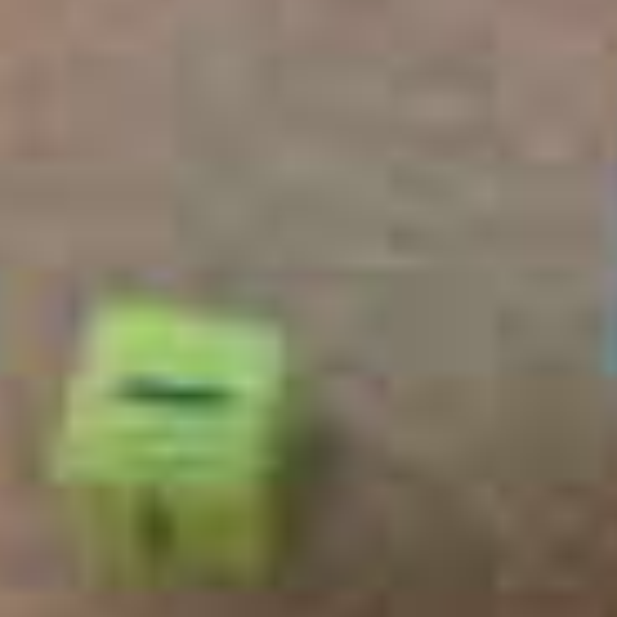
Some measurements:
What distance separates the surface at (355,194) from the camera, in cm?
approximately 31.0 centimeters
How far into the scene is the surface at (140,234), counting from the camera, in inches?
approximately 12.1 inches
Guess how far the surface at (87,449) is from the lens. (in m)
approximately 0.239 meters
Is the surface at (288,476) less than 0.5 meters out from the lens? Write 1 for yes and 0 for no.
1
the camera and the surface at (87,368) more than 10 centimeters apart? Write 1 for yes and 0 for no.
1
